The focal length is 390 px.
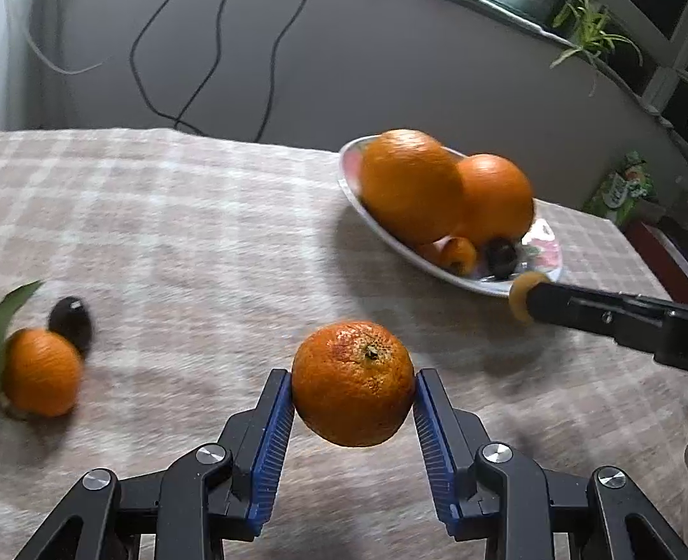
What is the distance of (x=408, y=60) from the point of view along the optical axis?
538 mm

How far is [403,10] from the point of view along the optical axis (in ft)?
1.557

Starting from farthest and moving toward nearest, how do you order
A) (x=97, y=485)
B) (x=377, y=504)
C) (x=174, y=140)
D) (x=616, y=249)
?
(x=616, y=249) > (x=174, y=140) > (x=377, y=504) > (x=97, y=485)

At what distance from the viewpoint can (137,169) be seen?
240 millimetres

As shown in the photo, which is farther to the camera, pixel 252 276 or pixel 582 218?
pixel 582 218

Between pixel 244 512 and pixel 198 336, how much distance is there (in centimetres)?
11.7

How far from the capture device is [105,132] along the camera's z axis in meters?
0.261

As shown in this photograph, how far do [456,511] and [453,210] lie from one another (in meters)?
0.181

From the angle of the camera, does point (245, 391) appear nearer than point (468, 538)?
No

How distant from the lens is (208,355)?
0.549 feet

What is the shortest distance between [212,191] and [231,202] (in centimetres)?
1.7

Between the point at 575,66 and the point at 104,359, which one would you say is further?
the point at 575,66

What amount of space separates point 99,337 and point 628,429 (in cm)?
31.7

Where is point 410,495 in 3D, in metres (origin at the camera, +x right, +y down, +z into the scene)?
(0.027, 0.089, 0.144)

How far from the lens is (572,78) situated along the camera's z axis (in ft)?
1.945

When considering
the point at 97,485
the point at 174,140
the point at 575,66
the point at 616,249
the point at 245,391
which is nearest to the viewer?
the point at 97,485

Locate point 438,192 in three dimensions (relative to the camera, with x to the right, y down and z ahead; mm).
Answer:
(53, -49, 210)

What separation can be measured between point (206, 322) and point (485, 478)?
14.5 cm

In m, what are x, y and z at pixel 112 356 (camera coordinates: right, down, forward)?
(-0.103, 0.034, 0.150)

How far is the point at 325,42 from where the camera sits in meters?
0.493

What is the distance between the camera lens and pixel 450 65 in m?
0.554

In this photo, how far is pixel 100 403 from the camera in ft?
0.440

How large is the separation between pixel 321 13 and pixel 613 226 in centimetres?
51.0
